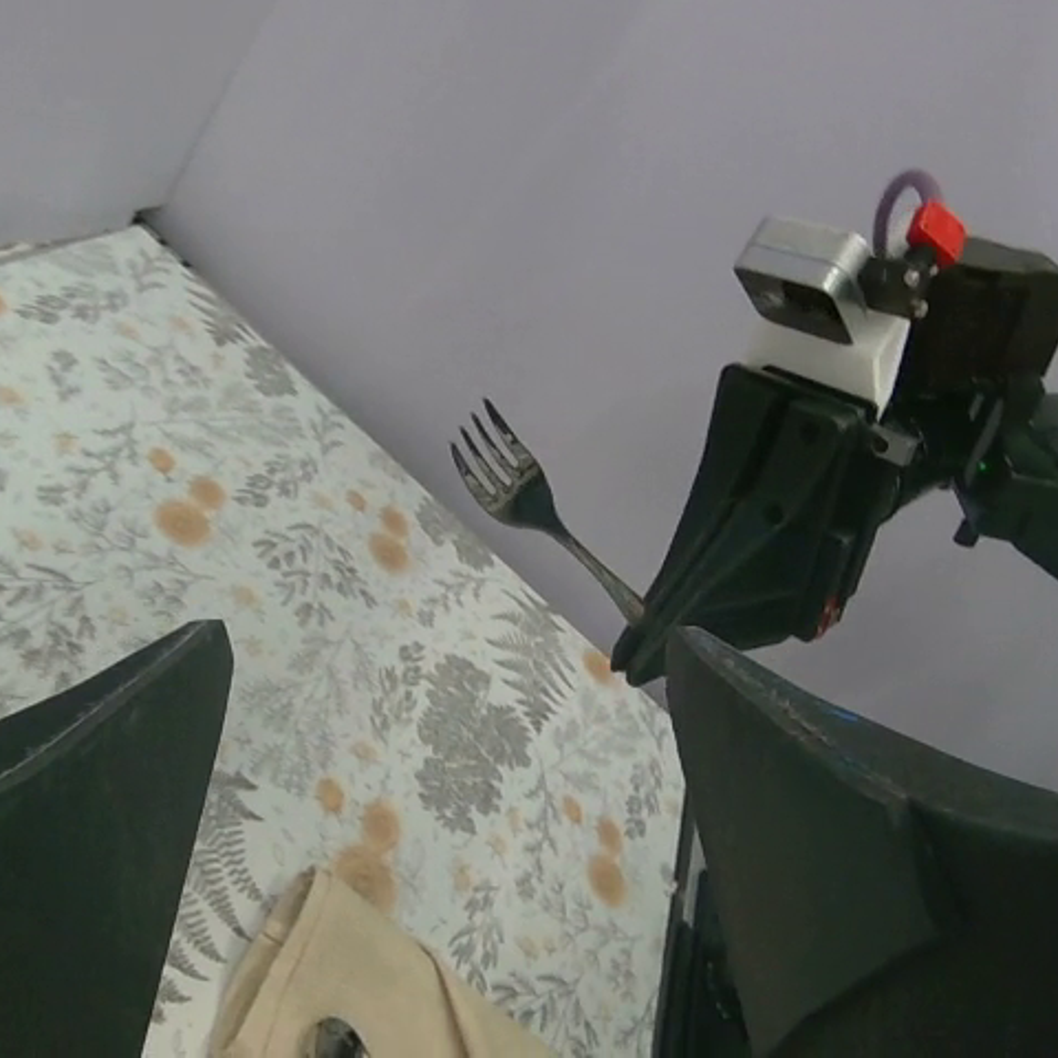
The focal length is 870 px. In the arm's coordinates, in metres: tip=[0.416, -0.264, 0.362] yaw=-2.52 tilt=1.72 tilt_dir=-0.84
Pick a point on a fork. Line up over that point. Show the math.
Fork: at (505, 479)
Where the gripper would land: below the image
Offset right in the image ≈ 0.044 m
Offset up in the image ≈ 0.120 m
Image right, in the arm's axes = (cos(yaw), sin(yaw)) = (cos(-2.52), sin(-2.52)) = (-0.813, -0.582)
Image up, in the arm's axes = (-sin(yaw), cos(yaw)) = (0.582, -0.813)
Move = offset right × image right + offset up × image up = 0.044 × (-0.813, -0.582) + 0.120 × (0.582, -0.813) = (0.034, -0.123) m
Goal = tip + move = (0.416, -0.264) + (0.034, -0.123) = (0.450, -0.387) m
Distance to move = √(0.034² + (-0.123)²) = 0.128 m
Lined up before moving (within 0.02 m)? 0.128 ≥ 0.02, so no
